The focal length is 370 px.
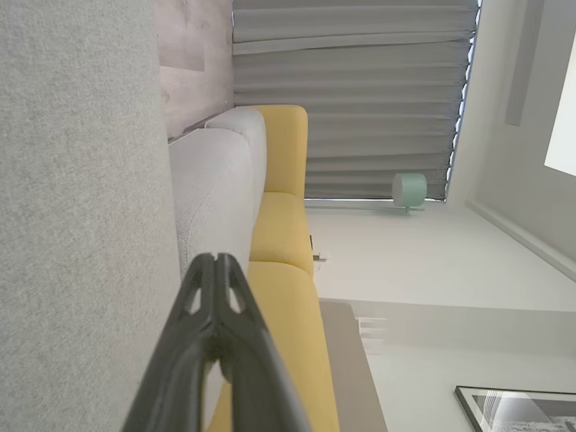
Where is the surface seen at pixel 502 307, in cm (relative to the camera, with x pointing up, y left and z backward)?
(-47.9, -109.0, -212.3)

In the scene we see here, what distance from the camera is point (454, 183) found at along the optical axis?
12.688 feet

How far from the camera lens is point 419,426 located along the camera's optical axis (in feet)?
5.48

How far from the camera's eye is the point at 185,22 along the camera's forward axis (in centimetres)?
175.2

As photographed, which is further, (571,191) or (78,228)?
(571,191)

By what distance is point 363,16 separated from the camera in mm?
3370

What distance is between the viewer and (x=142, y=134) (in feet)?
0.93

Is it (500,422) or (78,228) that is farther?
(500,422)

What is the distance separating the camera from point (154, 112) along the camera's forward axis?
31.5 centimetres

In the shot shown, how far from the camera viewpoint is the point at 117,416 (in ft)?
0.74

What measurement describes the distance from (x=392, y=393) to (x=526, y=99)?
2607 mm

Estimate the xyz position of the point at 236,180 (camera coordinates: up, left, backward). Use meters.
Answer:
(0.105, 0.152, -1.103)

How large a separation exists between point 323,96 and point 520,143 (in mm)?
1599

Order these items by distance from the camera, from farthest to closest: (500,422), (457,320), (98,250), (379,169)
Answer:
(379,169) > (457,320) > (500,422) > (98,250)

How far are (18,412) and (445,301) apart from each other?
2.26 m

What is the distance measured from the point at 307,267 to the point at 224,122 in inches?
32.28

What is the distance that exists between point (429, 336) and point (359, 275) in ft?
1.61

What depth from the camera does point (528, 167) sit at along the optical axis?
125.78 inches

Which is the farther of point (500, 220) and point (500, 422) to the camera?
point (500, 220)

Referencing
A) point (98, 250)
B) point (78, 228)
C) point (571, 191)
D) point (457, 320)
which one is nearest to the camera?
point (78, 228)

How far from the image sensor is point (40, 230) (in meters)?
0.15

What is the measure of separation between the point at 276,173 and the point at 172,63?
1424mm

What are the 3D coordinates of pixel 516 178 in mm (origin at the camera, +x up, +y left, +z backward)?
(293, -1780, -3335)
